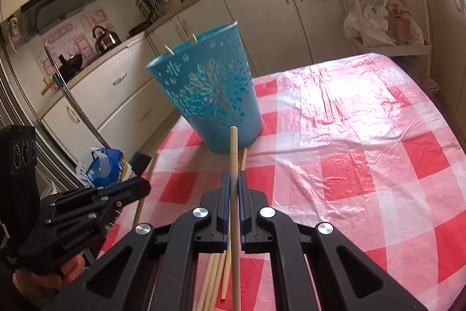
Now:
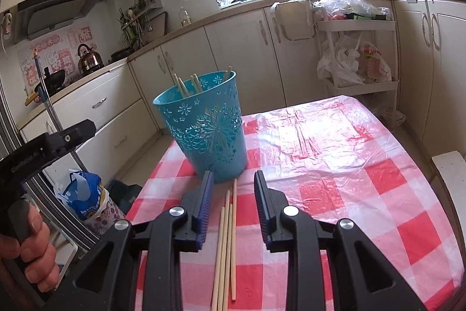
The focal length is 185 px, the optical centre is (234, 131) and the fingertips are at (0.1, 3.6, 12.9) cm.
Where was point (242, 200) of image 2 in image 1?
[252, 174]
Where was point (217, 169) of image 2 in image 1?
[222, 136]
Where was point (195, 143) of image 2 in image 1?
[193, 107]
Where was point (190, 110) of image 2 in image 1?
[179, 69]
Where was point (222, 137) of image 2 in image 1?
[225, 98]
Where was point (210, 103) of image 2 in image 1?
[203, 58]
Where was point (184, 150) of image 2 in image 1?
[184, 116]
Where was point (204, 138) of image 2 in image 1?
[202, 100]
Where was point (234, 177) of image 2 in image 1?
[245, 146]
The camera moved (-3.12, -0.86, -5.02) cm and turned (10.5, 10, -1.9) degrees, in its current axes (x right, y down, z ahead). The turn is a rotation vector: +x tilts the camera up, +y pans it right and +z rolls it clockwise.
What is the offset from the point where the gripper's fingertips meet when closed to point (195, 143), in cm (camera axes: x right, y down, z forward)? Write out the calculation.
Same point in image 1: (193, 107)
Lens distortion: small
Corrected for the turn = (193, 107) rotated by (-10.5, -10, 1.9) degrees = (158, 139)
Disparity in x = 158 - 195 = -37 px
Pixels from centre = 158 - 234 = -76 px
Depth = (focal length × move right - pixels from centre × move ahead) / disparity = (185 × (-3.12) - (-76) × (-5.02)) / (-37) = (-577.2 - 381.52) / (-37) = -958.72 / (-37) = 25.9 cm
Right of the camera = (x - centre x) × depth / focal length = (195 - 234) × 25.9 / 185 = -5.5 cm
Down from the camera = (y - centre y) × depth / focal length = (143 - 131) × 25.9 / 185 = 1.7 cm
Offset = (right, down, depth) - fingertips = (-5.5, 1.7, 25.9) - (0.1, 3.6, 12.9) = (-5.6, -1.9, 13.0) cm
Would the fingertips close on that exact spot? no
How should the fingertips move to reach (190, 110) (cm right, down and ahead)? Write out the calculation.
Same point in image 1: (179, 69)
Lens distortion: small
Corrected for the turn = (179, 69) rotated by (-10.5, -10, 1.9) degrees = (147, 100)
Disparity in x = 147 - 190 = -43 px
Pixels from centre = 147 - 234 = -87 px
Depth = (focal length × move right - pixels from centre × move ahead) / disparity = (185 × (-3.12) - (-87) × (-5.02)) / (-43) = (-577.2 - 436.74) / (-43) = -1013.94 / (-43) = 23.6 cm
Right of the camera ≈ -5.7 cm
Down from the camera ≈ -2.8 cm
Offset = (right, down, depth) - fingertips = (-5.7, -2.8, 23.6) - (0.1, 3.6, 12.9) = (-5.8, -6.4, 10.7) cm
Would the fingertips close on that exact spot? no
